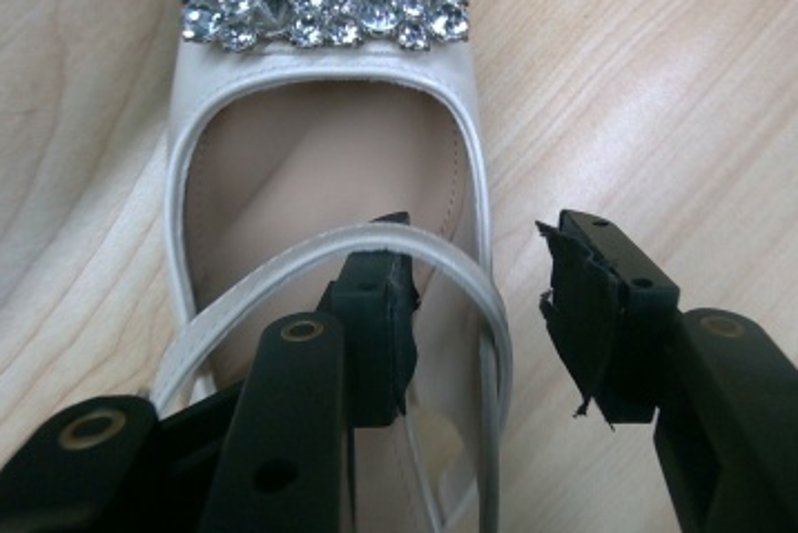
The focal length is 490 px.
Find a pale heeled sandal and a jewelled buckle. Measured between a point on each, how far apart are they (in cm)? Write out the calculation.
Pale heeled sandal: pixel (326, 134), depth: about 13.8 cm
Jewelled buckle: pixel (237, 23), depth: about 9.1 cm
Offset across the image: about 1.0 cm
Depth offset = 13.8 - 9.1 = 4.7 cm
Straight-line distance = sqrt(offset across the image^2 + depth offset^2) = sqrt(1.0^2 + 4.7^2) = 4.8 cm
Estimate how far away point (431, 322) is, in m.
0.143
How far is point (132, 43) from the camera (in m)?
0.128
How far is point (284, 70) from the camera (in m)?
0.091
